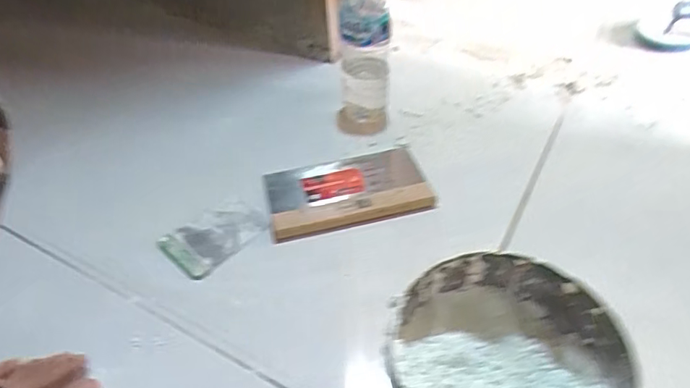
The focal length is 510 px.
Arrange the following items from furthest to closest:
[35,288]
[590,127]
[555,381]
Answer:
[590,127] → [35,288] → [555,381]

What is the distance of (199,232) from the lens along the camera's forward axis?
61.4 cm

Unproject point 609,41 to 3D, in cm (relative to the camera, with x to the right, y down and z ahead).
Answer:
(43.9, -25.3, 84.1)

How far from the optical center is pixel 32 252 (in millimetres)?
606

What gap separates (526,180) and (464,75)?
11.04 inches

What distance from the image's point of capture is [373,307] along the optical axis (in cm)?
53.0

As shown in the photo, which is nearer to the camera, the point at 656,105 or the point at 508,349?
the point at 508,349

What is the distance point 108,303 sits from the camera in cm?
54.6

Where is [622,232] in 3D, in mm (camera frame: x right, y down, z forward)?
(303, 41, 553)

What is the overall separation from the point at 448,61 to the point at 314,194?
0.366m

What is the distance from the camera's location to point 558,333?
0.387 meters

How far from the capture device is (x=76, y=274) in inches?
22.98

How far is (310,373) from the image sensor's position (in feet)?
1.593

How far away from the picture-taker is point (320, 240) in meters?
0.595

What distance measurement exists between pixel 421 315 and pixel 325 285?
175 mm

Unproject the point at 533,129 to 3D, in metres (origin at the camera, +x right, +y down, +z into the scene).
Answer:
(0.264, -0.091, 0.710)

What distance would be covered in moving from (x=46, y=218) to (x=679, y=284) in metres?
0.901

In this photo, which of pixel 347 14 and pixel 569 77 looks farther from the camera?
pixel 569 77

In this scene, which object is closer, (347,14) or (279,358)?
(279,358)

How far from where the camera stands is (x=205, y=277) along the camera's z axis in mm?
565

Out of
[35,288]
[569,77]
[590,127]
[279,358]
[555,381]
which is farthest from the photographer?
[569,77]

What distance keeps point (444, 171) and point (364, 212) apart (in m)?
0.126

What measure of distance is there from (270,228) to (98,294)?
20.0cm
